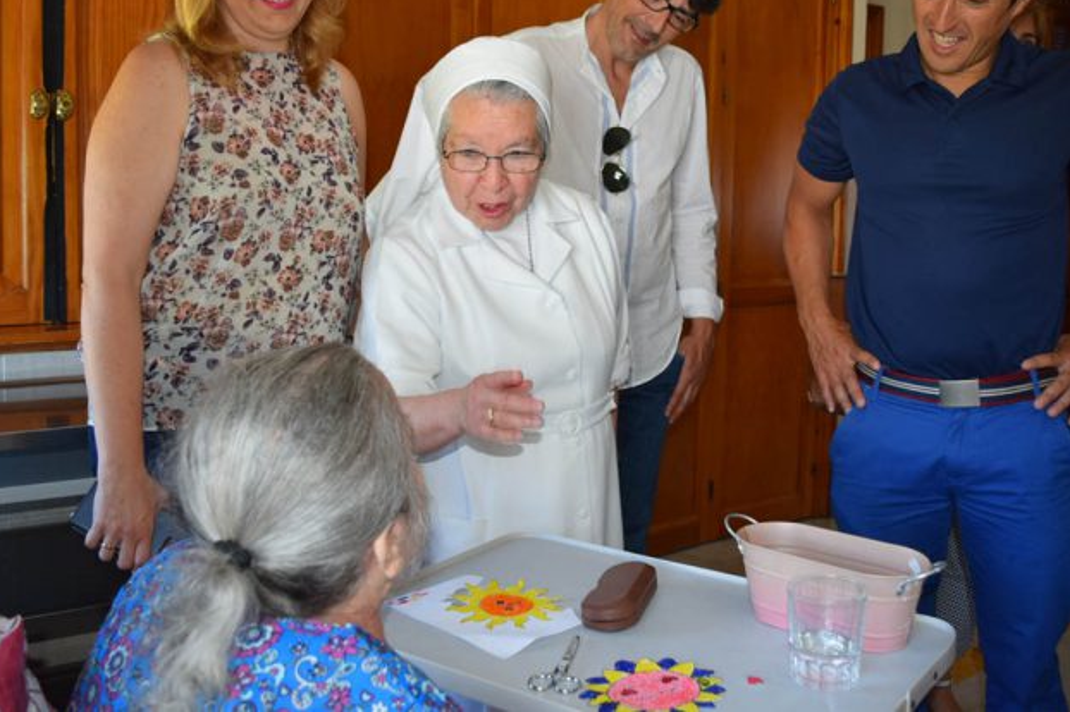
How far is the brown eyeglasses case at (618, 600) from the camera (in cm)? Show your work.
Opposite edges: (584, 597), (653, 597)
True size ≈ 8.7 cm
Size in the image = 653 - 584 = 69 px
Focal length ≈ 1120 px
Distance from the camera = focal length * true size / size in the image = 1120 * 8.7 / 69 = 141.2 cm
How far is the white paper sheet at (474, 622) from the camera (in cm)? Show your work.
Opposite edges: (391, 602), (580, 624)
True size ≈ 24.5 cm
Size in the image = sqrt((580 - 391)^2 + (624 - 602)^2) = 190 px
Distance from the camera = focal length * true size / size in the image = 1120 * 24.5 / 190 = 144.4 cm
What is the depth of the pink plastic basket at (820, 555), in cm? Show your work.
Opposite edges: (725, 516), (941, 569)
True size ≈ 27.8 cm
Size in the image = sqrt((941 - 725)^2 + (569 - 516)^2) = 222 px
Distance from the camera = focal length * true size / size in the image = 1120 * 27.8 / 222 = 140.3 cm
